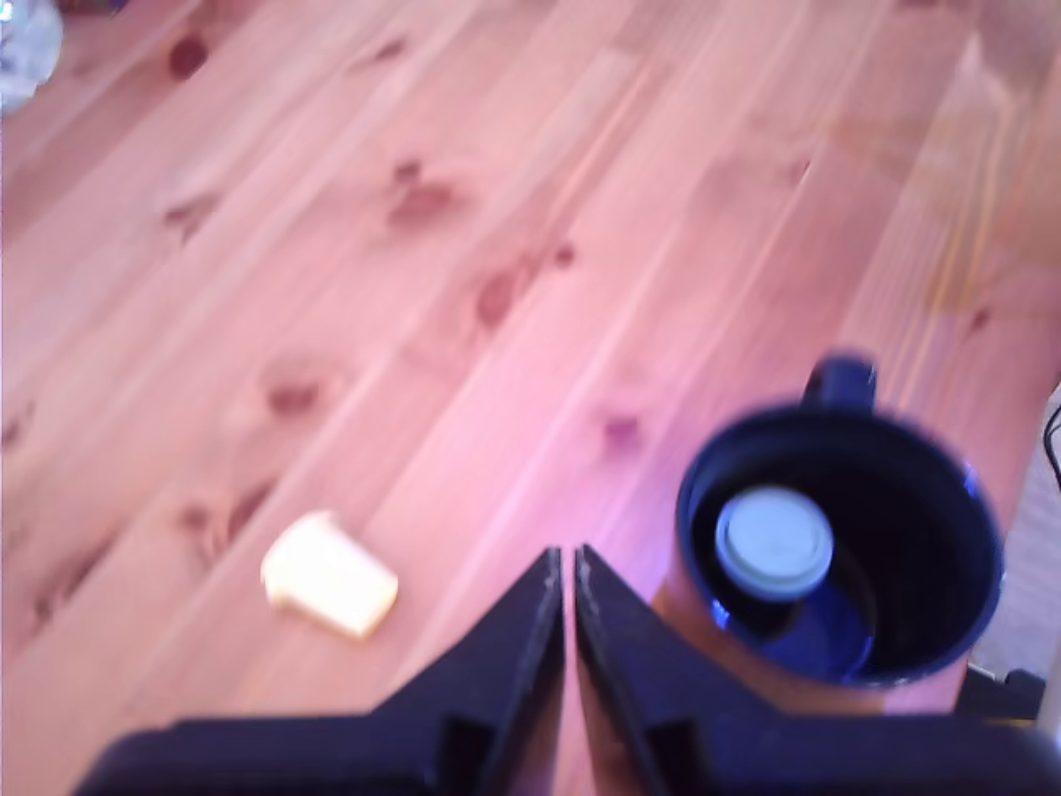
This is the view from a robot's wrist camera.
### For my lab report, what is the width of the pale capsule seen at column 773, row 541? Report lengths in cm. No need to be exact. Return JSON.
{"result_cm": 4}

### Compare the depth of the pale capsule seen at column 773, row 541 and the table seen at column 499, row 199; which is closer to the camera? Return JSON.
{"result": "pale capsule"}

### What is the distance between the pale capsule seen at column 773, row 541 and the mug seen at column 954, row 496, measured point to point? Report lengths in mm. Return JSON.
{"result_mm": 55}

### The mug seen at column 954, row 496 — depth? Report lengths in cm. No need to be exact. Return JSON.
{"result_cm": 21}

